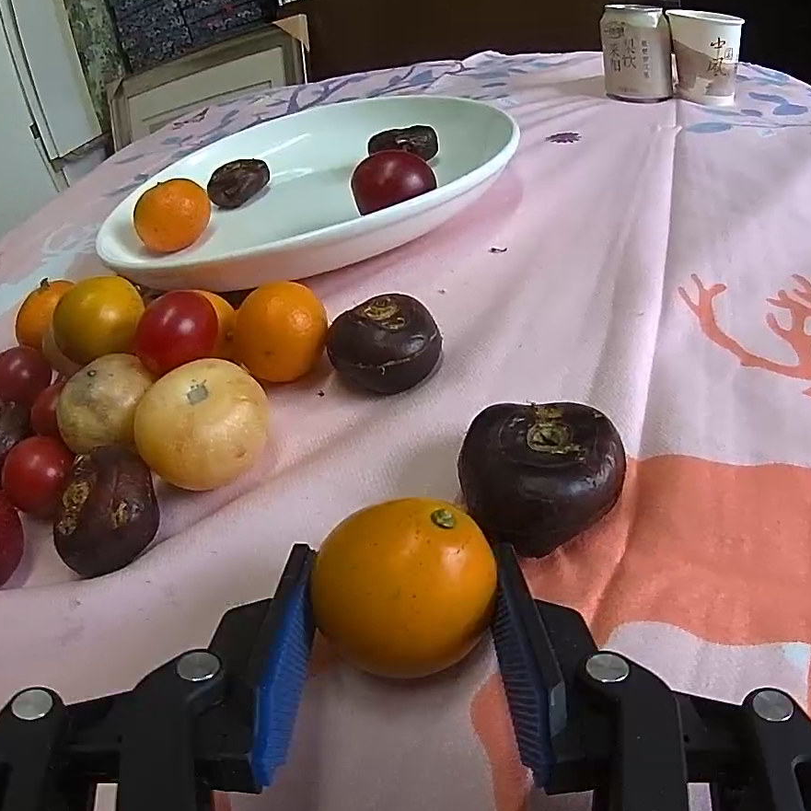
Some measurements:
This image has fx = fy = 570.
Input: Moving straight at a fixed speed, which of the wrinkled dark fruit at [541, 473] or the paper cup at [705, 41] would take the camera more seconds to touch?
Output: the paper cup
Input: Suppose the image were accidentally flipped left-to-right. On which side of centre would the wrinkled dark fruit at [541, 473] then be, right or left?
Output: left
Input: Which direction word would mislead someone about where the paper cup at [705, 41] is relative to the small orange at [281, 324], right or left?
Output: left
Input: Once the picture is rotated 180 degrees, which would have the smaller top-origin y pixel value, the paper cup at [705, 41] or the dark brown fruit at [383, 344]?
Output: the dark brown fruit
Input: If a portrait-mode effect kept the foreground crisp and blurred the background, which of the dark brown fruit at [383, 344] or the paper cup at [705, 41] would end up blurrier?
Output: the paper cup
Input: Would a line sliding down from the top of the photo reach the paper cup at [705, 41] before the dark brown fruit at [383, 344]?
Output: yes
